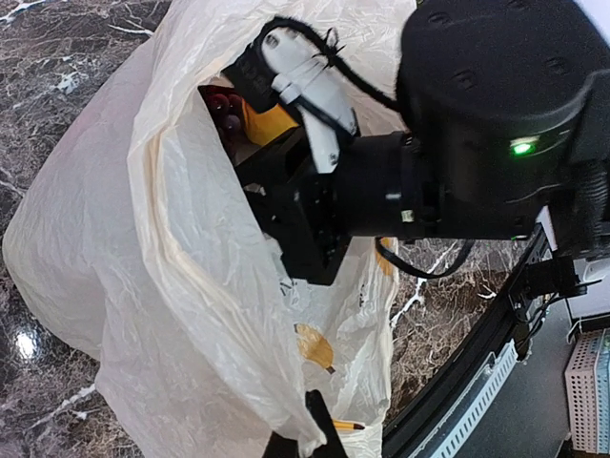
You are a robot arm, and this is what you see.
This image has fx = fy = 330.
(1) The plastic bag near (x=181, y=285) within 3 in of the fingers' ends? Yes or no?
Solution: Yes.
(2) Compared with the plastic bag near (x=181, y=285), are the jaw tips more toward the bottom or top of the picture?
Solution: Bottom.
